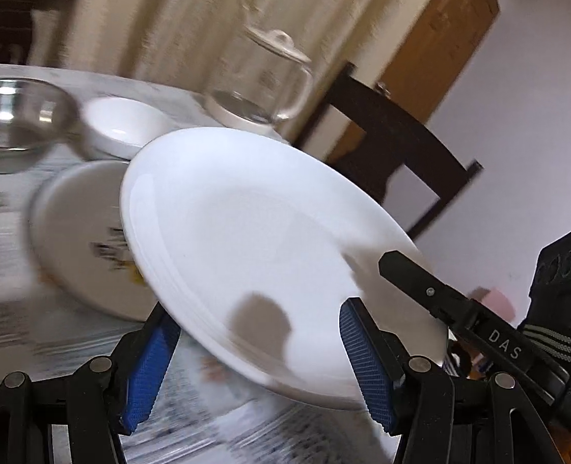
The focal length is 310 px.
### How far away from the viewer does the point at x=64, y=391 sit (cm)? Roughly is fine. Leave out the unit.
6

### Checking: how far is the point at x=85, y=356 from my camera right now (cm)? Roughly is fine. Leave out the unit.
17

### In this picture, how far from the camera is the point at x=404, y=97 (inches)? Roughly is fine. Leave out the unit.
68

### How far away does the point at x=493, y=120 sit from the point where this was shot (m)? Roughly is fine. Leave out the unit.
1.76

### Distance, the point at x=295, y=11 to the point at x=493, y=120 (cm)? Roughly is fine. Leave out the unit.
174

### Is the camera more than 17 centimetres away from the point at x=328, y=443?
Yes.

